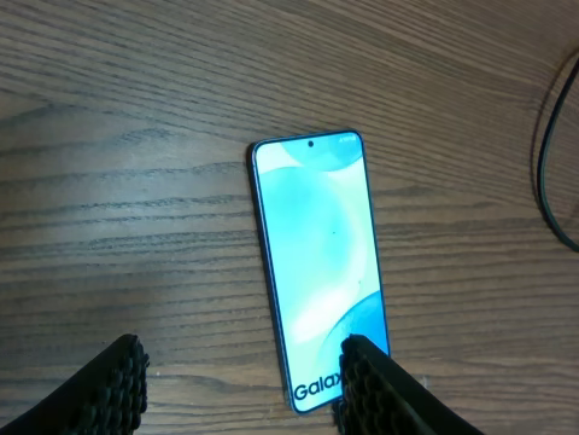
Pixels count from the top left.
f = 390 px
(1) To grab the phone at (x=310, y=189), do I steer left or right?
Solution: right
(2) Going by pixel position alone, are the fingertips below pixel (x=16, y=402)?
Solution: no
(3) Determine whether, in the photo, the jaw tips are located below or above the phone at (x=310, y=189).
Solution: below
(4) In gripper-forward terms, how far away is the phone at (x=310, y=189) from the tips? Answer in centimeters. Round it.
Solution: 14
